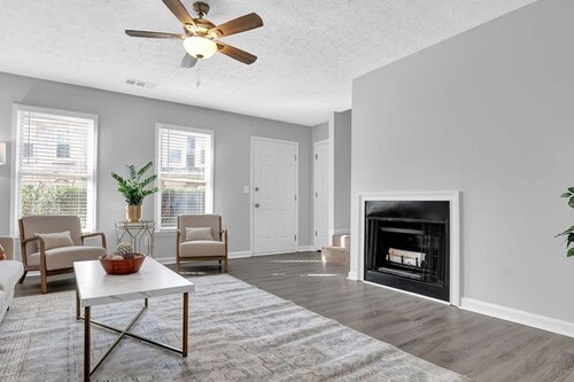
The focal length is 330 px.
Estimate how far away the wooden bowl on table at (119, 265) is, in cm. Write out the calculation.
Opposite edges: (99, 261), (144, 259)
True span ≈ 31.3 cm
Apparent span = sqrt((144 - 99)^2 + (261 - 259)^2) = 45 px
Distance = focal length * true span / apparent span = 330 * 31.3 / 45 = 229.5 cm
